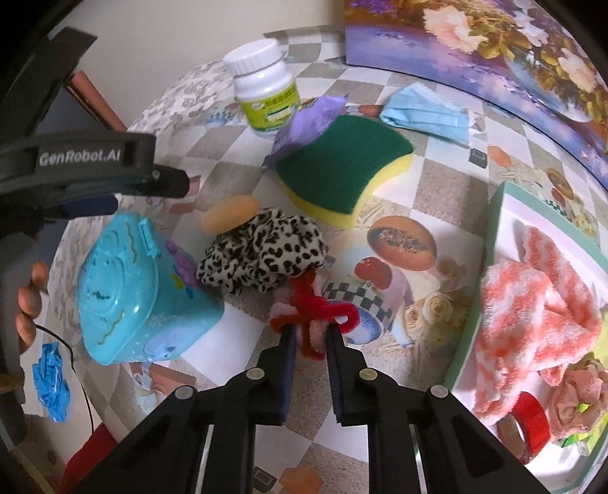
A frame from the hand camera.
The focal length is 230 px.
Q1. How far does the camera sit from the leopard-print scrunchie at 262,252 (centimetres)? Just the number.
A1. 13.3

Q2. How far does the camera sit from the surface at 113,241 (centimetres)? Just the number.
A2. 10.0

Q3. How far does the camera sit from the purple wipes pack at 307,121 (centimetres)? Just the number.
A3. 16.3

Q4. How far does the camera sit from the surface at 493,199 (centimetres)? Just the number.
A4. 13.9

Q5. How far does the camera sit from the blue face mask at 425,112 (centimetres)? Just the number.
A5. 16.3

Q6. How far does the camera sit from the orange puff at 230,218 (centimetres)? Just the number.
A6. 15.0

